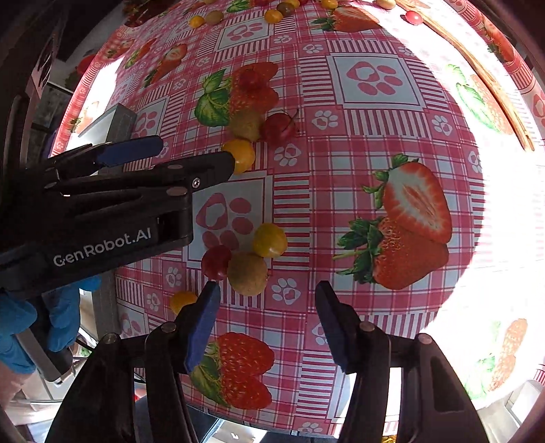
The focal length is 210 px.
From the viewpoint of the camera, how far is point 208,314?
0.088 meters

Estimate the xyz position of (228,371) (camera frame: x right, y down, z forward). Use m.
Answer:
(-0.035, 0.122, 0.138)

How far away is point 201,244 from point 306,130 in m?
0.117

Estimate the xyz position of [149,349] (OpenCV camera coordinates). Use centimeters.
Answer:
(-4.3, 4.4, 5.4)

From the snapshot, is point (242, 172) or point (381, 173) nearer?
point (381, 173)

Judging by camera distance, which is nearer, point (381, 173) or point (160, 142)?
point (381, 173)

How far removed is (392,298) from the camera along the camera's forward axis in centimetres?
11.4

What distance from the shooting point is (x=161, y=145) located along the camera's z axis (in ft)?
0.500

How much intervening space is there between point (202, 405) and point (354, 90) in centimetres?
31.1

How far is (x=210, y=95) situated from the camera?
7.01 inches

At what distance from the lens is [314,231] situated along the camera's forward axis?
13.5 centimetres

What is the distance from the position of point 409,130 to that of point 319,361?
0.586 feet

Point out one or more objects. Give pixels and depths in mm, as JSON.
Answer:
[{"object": "yellow tomato", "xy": [242, 155], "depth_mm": 138}, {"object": "red tomato", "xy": [216, 262], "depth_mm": 133}]

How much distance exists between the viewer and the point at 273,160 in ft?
0.490

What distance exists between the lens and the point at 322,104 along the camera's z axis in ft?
0.471

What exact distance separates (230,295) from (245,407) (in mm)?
104

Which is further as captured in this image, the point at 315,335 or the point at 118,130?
the point at 118,130

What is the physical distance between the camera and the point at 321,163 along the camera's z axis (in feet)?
0.455
